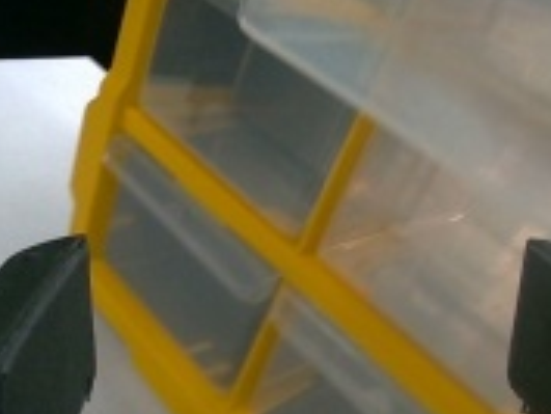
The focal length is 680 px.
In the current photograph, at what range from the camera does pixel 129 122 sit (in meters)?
0.326

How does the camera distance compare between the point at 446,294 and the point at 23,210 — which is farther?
the point at 23,210

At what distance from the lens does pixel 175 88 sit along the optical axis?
0.307 meters

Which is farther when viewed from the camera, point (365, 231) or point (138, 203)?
point (138, 203)

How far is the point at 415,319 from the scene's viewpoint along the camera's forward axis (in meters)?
0.244

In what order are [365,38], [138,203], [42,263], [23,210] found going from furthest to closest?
[23,210] > [138,203] > [365,38] > [42,263]

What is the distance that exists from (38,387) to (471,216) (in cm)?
17.6

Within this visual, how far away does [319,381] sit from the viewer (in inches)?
11.01

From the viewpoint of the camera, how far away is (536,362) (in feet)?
0.311

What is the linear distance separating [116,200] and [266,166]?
10.7 centimetres

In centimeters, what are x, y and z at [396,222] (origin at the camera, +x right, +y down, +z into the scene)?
(4.3, 0.6, 24.4)

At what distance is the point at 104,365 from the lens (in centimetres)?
34.5

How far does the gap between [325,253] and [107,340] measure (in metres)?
0.154

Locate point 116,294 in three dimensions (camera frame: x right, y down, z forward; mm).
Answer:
(-85, 47, 357)

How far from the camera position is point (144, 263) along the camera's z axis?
1.132 ft

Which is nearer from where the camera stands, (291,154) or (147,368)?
(291,154)

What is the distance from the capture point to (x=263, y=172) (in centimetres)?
28.0

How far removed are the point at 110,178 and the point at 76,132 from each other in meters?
0.211

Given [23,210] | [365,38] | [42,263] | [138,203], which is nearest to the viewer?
[42,263]

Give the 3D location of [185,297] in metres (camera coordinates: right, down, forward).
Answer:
(-0.044, 0.044, 0.326)

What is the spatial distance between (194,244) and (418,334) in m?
0.104

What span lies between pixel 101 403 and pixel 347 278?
14.7 cm

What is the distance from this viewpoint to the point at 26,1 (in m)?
1.339
